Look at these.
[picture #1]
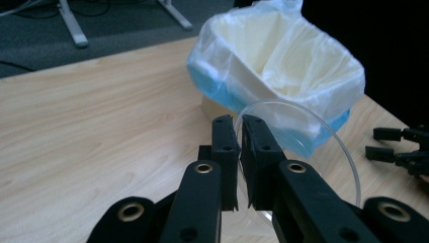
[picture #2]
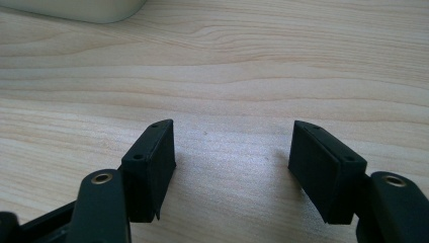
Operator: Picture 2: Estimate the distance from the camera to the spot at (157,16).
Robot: About 16.7 cm
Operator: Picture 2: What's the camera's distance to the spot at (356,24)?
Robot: About 16.5 cm
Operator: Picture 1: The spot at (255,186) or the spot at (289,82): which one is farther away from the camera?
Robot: The spot at (289,82)
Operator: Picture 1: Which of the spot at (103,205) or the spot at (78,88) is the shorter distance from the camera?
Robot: The spot at (103,205)
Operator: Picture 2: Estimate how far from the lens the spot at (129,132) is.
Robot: About 11.6 cm
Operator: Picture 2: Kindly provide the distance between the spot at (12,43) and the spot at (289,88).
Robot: About 18.7 cm
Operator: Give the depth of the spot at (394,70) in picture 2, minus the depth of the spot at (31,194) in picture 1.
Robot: -10.4 cm
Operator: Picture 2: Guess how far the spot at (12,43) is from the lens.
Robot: About 15.0 cm
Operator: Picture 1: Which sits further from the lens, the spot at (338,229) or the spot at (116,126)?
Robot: The spot at (116,126)
